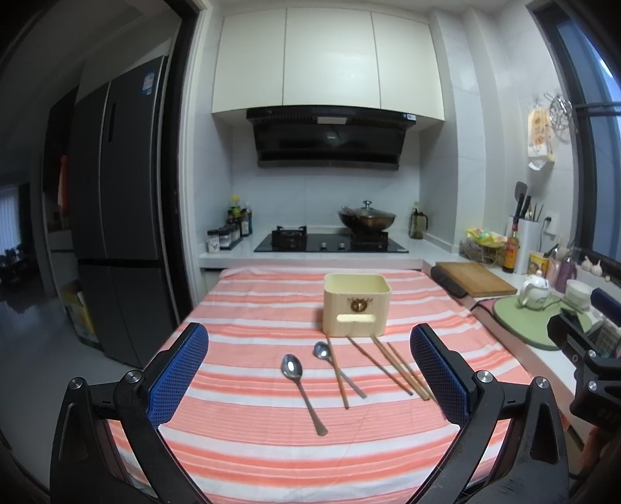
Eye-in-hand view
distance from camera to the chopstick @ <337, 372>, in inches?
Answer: 17.3
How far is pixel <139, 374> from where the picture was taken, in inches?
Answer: 2.5
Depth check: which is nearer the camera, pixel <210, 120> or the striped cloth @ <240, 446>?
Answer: striped cloth @ <240, 446>
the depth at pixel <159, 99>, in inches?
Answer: 29.7
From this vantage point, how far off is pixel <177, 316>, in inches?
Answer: 40.8
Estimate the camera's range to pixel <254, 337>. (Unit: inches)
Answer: 22.1
